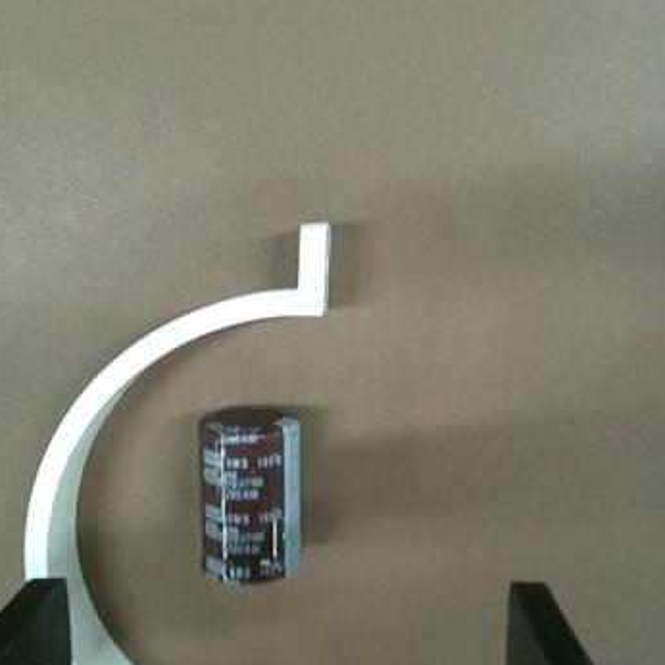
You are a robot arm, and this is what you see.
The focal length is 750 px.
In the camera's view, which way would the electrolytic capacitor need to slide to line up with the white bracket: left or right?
Left
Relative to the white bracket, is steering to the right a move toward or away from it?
Away from
